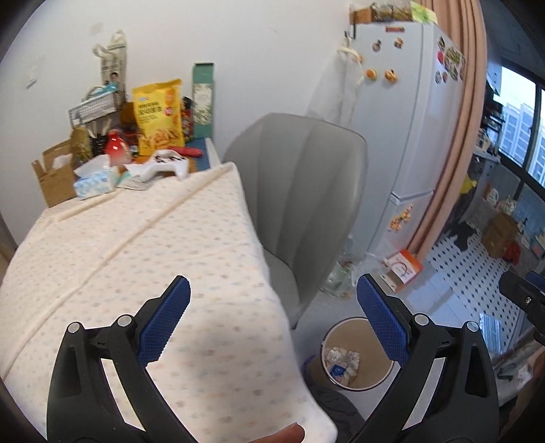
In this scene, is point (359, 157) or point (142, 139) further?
point (142, 139)

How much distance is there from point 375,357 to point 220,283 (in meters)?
0.626

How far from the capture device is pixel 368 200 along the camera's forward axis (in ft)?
3.419

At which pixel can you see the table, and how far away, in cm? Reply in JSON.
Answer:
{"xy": [136, 259], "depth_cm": 30.5}

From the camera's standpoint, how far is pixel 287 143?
62.0 centimetres

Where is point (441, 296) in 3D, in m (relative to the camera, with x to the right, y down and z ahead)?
(1.190, 0.549, 1.034)

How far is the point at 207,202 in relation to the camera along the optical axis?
1.500 feet

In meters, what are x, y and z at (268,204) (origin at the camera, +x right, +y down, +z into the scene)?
(-0.014, -0.047, 0.694)

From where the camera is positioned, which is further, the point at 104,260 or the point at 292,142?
the point at 292,142

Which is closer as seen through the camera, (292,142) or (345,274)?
(292,142)

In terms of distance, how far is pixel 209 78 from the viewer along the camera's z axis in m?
0.731

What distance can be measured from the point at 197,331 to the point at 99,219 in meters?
0.376

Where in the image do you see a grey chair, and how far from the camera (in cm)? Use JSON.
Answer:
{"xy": [306, 204], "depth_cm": 59.5}

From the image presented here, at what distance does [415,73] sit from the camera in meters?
0.555

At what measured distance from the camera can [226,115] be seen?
0.915 meters

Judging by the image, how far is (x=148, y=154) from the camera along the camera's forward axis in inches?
27.29

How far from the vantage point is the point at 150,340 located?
62mm

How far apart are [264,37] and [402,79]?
0.665m

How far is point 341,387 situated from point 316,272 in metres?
0.340
